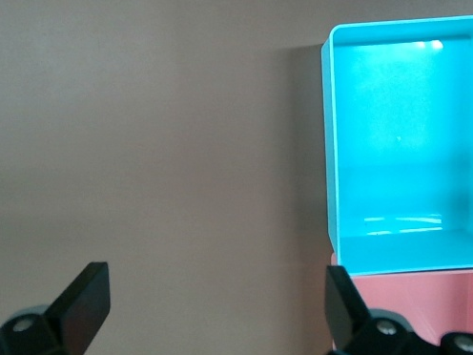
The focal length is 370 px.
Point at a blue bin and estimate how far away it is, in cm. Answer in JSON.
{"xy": [425, 96], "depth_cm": 55.3}
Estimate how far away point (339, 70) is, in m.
0.550
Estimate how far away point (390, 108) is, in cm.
55.6
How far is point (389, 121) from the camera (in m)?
0.559
